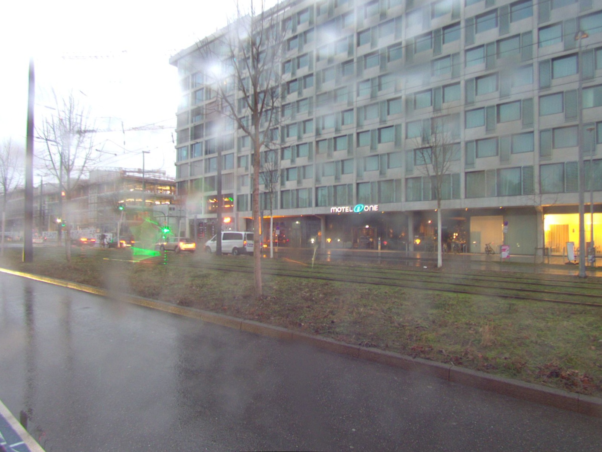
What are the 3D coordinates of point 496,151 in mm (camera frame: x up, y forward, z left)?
(6449, 34169, -17339)

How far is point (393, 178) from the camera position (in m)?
40.0

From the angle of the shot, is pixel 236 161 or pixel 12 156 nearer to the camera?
pixel 12 156

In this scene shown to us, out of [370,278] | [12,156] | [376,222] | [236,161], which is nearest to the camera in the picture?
[370,278]

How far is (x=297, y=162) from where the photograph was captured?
1899 inches

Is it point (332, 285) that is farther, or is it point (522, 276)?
point (522, 276)

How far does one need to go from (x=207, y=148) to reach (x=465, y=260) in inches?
1837

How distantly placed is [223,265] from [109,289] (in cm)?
752

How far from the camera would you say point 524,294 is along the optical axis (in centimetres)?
830

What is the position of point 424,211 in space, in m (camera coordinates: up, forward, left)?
(1.48, 38.66, -12.43)

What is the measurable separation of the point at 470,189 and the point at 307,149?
23.1 meters

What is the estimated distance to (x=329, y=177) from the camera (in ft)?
148

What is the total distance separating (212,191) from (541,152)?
45886 millimetres

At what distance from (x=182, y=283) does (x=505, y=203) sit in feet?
104

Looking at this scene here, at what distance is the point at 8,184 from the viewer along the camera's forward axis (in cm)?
2004

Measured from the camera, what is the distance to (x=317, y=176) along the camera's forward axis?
46194mm

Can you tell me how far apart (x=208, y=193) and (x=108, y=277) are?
53283mm

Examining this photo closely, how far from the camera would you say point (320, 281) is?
10.2 meters

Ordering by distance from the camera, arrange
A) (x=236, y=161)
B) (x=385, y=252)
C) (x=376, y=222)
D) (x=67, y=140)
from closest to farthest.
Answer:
(x=67, y=140) < (x=385, y=252) < (x=376, y=222) < (x=236, y=161)

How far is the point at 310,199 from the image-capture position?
46439 millimetres

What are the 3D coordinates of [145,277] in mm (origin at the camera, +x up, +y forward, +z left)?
(-1547, 11355, 4810)

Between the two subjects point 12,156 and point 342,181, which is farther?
point 342,181

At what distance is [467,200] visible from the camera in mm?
35247
